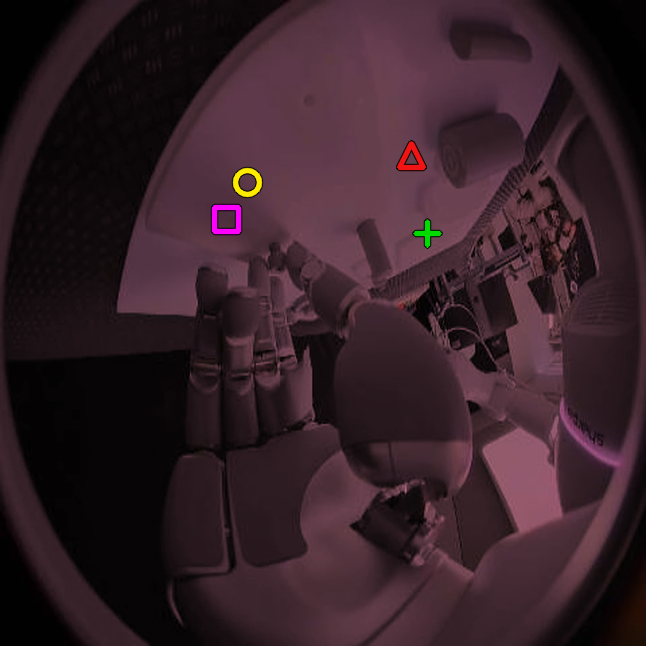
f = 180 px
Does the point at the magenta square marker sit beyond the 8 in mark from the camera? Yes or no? no
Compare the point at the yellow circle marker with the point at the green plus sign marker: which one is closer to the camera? the point at the yellow circle marker
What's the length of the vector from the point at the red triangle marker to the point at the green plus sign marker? roughly 5.4 in
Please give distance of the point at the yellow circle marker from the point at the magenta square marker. roughly 0.9 in
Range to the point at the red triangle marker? roughly 3.6 in
